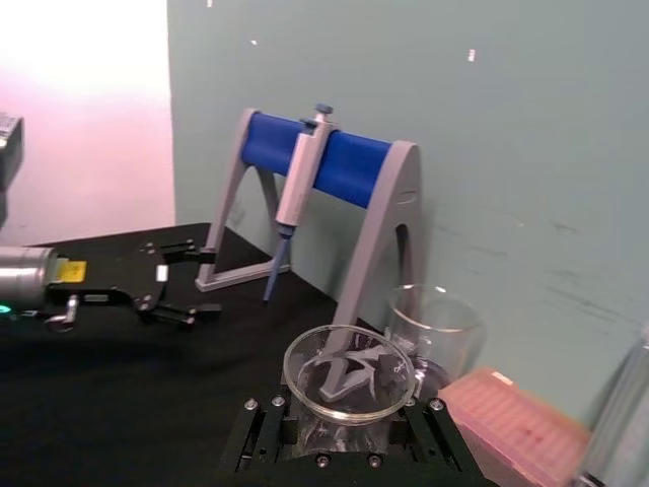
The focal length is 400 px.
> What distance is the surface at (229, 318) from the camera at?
I'd say 554 mm.
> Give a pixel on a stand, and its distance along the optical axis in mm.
(381, 219), 380 mm
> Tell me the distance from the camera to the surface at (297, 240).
Its depth is about 690 mm.
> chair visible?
no
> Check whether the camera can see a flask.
yes
